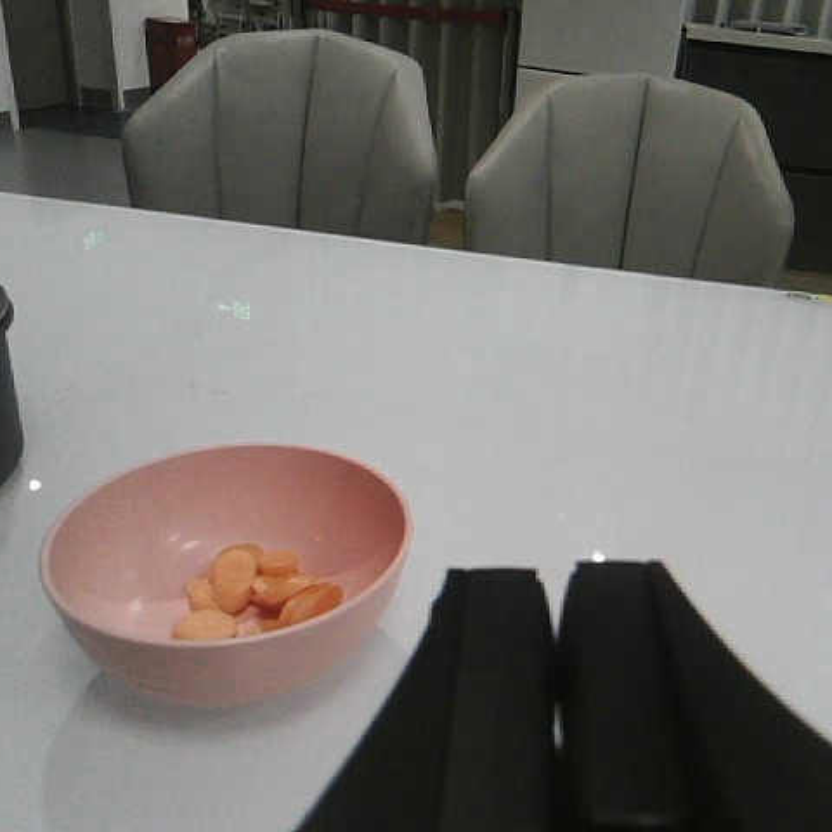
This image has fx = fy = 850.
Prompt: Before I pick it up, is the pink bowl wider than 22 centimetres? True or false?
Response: False.

